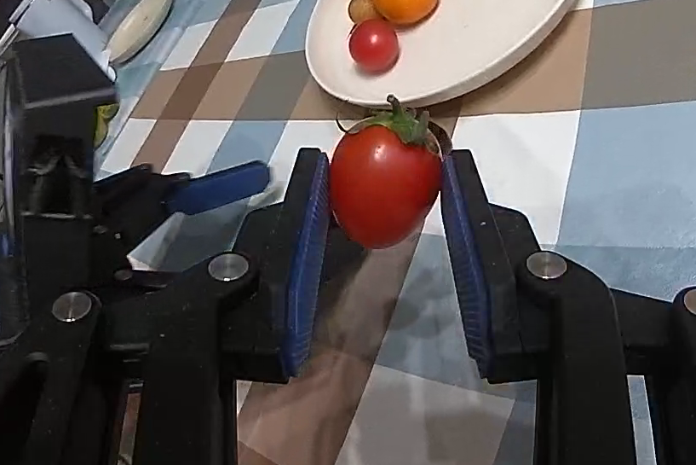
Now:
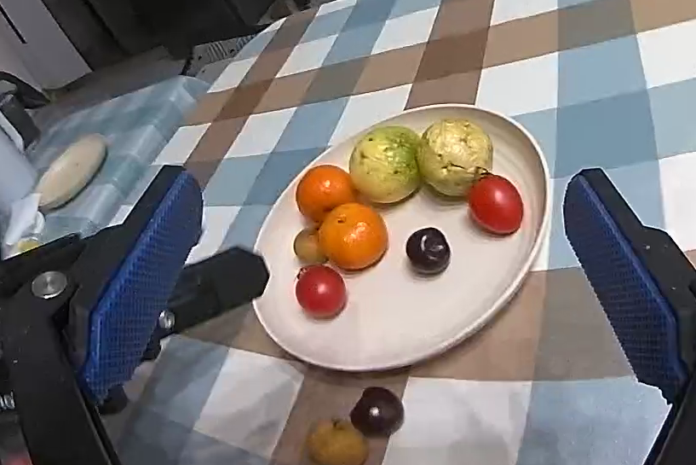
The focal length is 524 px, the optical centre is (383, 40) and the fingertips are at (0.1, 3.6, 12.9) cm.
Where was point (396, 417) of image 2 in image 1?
[446, 152]
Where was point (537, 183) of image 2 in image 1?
out of view
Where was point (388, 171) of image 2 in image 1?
out of view
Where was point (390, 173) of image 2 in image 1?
out of view
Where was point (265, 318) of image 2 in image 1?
[320, 77]
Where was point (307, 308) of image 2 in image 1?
[360, 62]
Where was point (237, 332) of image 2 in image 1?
[294, 104]
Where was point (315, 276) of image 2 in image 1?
[368, 28]
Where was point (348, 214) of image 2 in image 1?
out of view
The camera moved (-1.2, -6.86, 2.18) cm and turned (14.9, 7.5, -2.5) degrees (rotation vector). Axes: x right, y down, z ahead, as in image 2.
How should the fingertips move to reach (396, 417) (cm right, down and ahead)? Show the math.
In image 1: (446, 152)
Lens distortion: too large to triangulate
Depth by eye: about 20.9 cm
Right of the camera: about 0.6 cm
Down from the camera: about 18.5 cm
From the fingertips = (right, down, depth) - fingertips = (0.6, 18.5, 20.9) - (0.1, 3.6, 12.9) = (0.5, 14.9, 8.0) cm
Is that point where the fingertips would close? no
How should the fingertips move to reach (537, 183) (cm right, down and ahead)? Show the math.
In image 1: out of view, so can't triangulate
Depth by eye: about 29.8 cm
Right of the camera: about 9.3 cm
Down from the camera: about 8.6 cm
From the fingertips = (right, down, depth) - fingertips = (9.3, 8.6, 29.8) - (0.1, 3.6, 12.9) = (9.2, 5.0, 16.9) cm
Is that point where the fingertips would close? no
